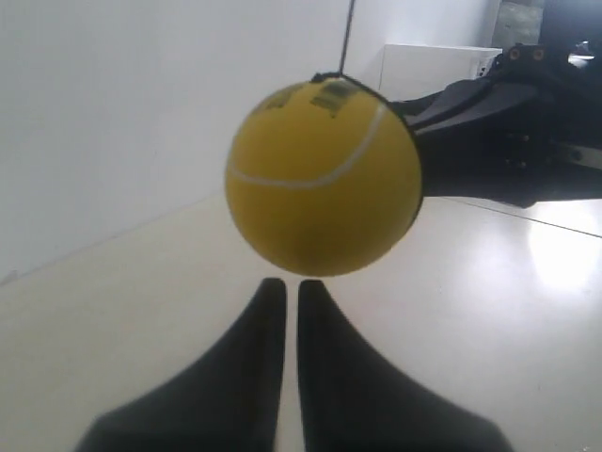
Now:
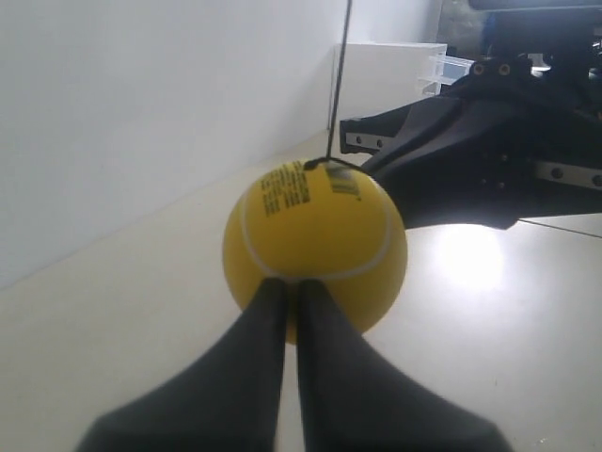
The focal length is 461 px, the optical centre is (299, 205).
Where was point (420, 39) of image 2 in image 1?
[475, 43]
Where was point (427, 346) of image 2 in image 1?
[466, 345]
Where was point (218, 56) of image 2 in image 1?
[271, 48]
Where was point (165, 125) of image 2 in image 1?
[215, 113]
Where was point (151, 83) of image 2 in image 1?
[206, 71]
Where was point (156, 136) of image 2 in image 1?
[207, 123]
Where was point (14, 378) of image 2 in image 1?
[63, 338]
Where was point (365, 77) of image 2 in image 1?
[415, 78]
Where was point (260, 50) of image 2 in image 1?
[311, 45]
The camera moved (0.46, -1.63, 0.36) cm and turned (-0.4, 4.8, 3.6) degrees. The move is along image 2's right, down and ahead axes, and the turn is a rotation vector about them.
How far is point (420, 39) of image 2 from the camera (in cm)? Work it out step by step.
Same point in image 1: (475, 43)
Lens distortion: small
With the camera's turn undone = (475, 43) rotated by (0.4, -4.8, -3.6) degrees = (422, 34)
Shift in y = 34 - 39 = -5 px, too small to triangulate
Depth by eye ≈ 180.8 cm
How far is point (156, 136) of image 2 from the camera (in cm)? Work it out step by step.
Same point in image 1: (207, 123)
Lens distortion: small
With the camera's turn undone = (207, 123) rotated by (0.4, -4.8, -3.6) degrees = (161, 125)
Shift in y = 125 - 136 = -11 px
Pixels from centre = 125 - 205 = -80 px
Depth = (focal length * move down - pixels from centre * move ahead) / shift = (461 * (-1.63) - (-80) * 0.36) / (-11) = (-751.43 - (-28.8)) / (-11) = -722.63 / (-11) = 65.7 cm
